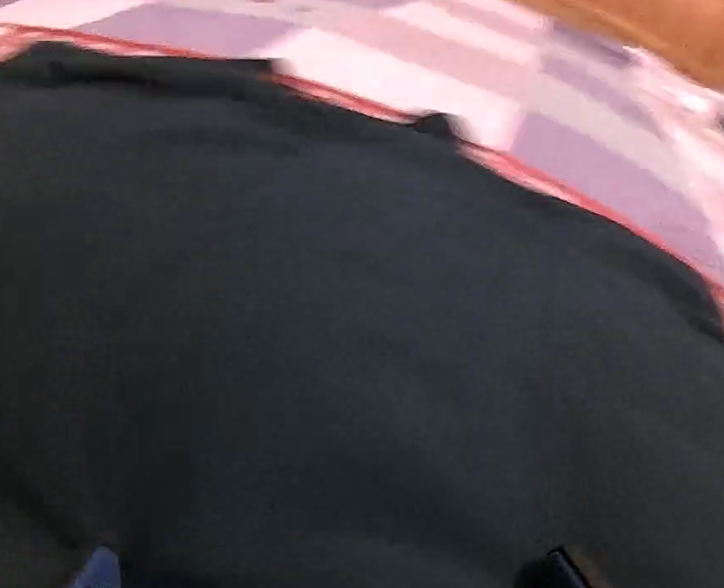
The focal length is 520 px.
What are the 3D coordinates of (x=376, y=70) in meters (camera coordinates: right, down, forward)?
(0.020, -0.290, 0.621)

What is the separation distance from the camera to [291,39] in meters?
0.664

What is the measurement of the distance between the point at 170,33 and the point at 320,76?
24.9 cm

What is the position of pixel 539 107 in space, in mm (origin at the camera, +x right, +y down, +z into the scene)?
(252, -278, 685)

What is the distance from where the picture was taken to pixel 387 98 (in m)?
0.546

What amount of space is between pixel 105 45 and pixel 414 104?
0.400 meters

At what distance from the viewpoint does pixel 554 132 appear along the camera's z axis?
61.6 cm

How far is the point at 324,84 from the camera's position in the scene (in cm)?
54.5

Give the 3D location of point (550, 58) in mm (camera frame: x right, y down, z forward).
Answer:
(423, -556, 1039)

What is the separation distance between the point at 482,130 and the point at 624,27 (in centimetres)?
147.0

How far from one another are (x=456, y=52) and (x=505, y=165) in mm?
440

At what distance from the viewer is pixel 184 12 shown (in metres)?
0.717

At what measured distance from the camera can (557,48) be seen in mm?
1188

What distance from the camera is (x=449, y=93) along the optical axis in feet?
2.012

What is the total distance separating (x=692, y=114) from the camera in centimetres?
126.8

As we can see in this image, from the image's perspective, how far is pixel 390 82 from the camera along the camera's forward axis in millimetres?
592
